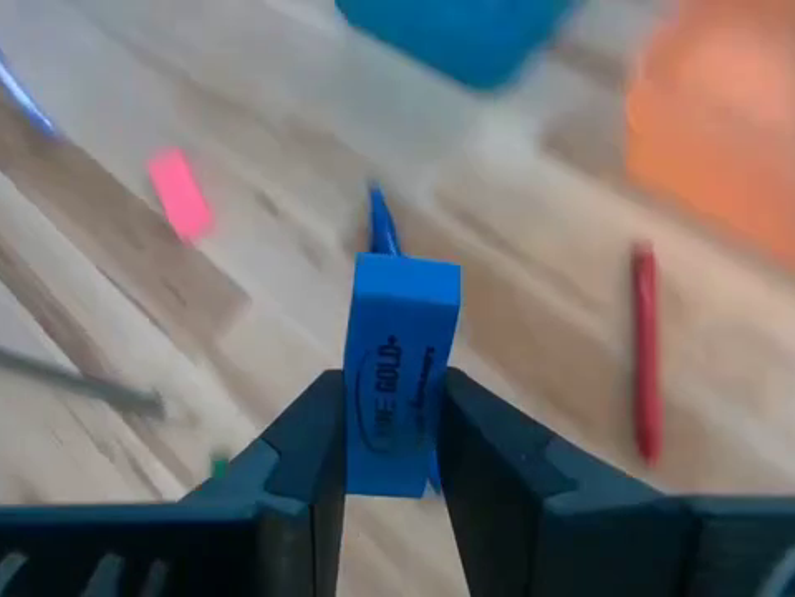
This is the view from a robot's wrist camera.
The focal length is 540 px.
Question: To push the blue eraser toward the red crayon, should I put my hand on the right or left side of the blue eraser, as seen from the camera?
(1) right
(2) left
Answer: 2

Question: To centre the red crayon in a zoomed-in view, which direction should the view window pan, right or left?
(1) right
(2) left
Answer: 1

Question: Consider two claims. First: the red crayon is farther from the lens than the blue eraser. Second: the blue eraser is farther from the lens than the red crayon. Which one is correct, the first claim or the second claim?
(1) the second claim
(2) the first claim
Answer: 2

